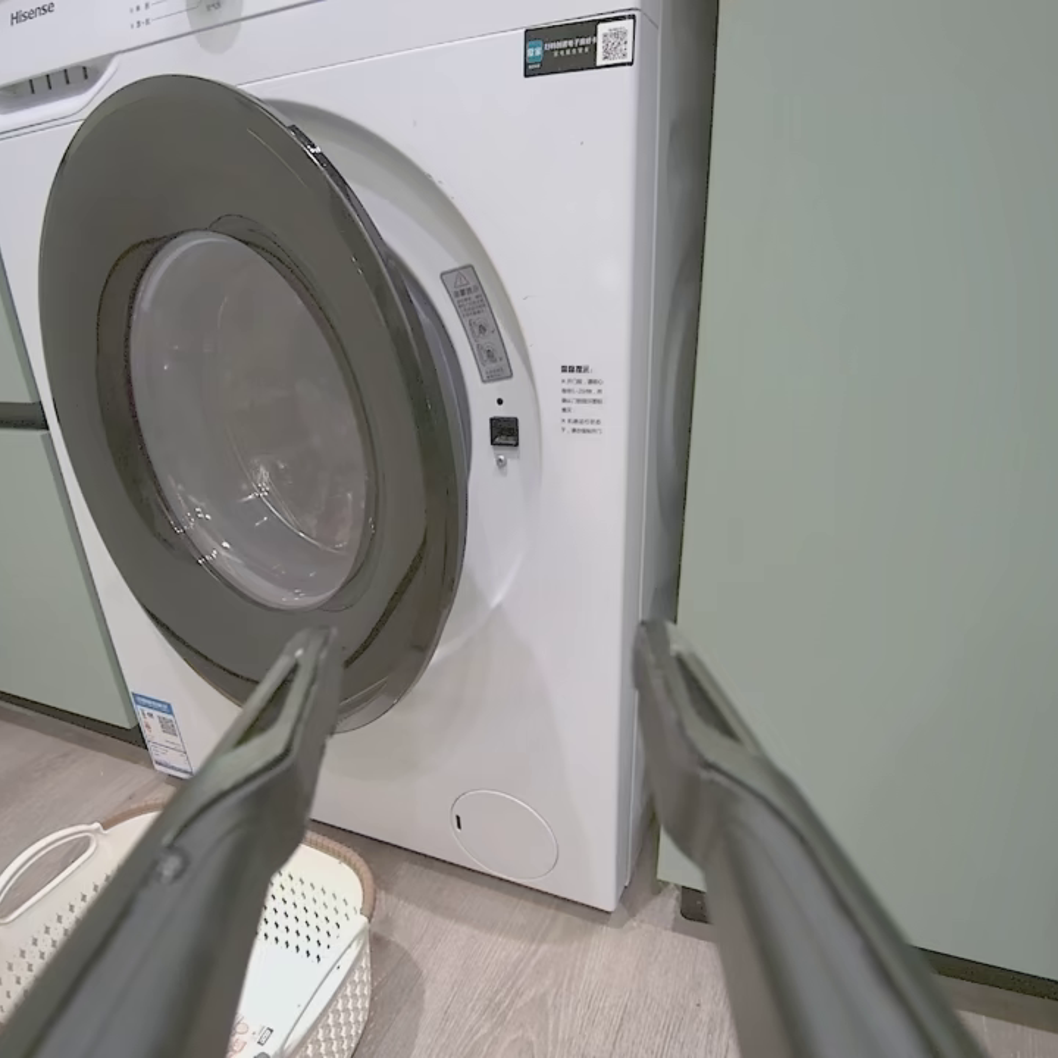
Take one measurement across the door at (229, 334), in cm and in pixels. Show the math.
Real span ≈ 49.9 cm
Edge pixels: (126, 88), (387, 708)
Apparent span = √((387 - 126)² + (708 - 88)²) = 673 px
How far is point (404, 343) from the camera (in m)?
0.437
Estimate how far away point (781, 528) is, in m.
0.479
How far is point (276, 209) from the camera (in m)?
0.458
